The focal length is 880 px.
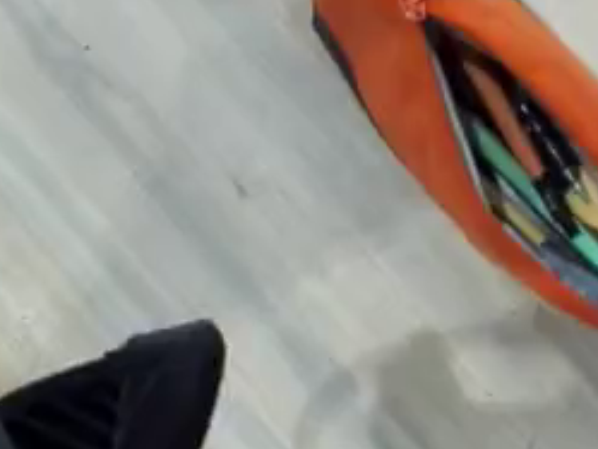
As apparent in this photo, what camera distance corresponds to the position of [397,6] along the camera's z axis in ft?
1.19

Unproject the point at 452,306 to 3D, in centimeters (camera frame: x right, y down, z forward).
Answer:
(7.9, 4.2, 44.6)

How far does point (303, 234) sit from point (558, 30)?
167 mm

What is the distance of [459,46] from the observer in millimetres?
359

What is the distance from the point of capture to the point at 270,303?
46.9 centimetres

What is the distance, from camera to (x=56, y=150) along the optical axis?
0.50 m

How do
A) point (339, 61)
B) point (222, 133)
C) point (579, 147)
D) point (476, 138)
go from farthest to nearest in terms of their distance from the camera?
point (222, 133) > point (339, 61) > point (476, 138) > point (579, 147)

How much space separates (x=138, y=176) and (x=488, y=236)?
19.7 cm

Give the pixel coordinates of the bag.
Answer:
[515, 111]

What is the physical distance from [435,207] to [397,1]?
0.12m

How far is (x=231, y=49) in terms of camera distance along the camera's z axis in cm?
47.7

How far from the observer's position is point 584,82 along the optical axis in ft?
1.18

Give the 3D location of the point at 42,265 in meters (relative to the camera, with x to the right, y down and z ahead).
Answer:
(-0.137, 0.023, 0.499)

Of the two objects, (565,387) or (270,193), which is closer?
(565,387)

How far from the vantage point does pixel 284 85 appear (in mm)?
470

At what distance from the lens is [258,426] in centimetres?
46.9

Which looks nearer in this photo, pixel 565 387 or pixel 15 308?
pixel 565 387

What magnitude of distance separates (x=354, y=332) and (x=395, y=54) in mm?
152
